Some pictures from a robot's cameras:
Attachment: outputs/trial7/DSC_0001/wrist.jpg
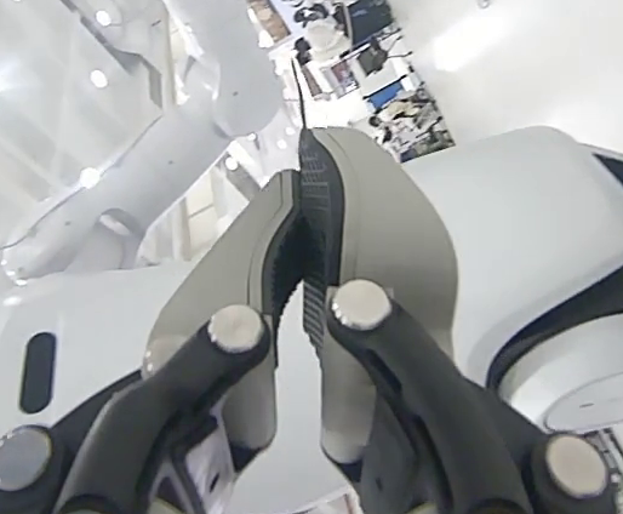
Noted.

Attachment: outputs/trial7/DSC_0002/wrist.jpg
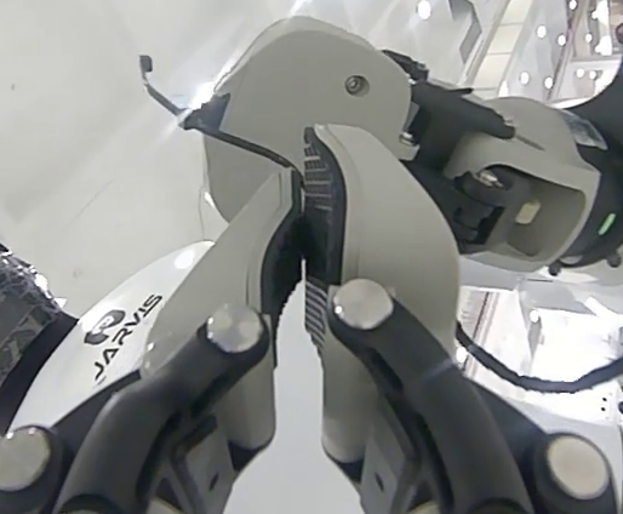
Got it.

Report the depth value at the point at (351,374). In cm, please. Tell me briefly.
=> I'd estimate 8.8 cm.
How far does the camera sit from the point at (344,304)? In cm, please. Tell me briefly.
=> Maybe 8.4 cm.
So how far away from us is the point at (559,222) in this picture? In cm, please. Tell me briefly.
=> The depth is 18.0 cm.
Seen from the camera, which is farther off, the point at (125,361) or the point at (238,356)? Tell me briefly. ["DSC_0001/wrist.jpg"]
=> Farther: the point at (125,361)
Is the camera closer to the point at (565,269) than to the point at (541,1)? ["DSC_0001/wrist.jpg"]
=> yes
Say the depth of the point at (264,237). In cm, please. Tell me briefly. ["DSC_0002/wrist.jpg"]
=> Close to 10.5 cm.
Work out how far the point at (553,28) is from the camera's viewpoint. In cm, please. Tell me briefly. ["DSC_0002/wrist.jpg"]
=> The camera is 590.1 cm from the point at (553,28).
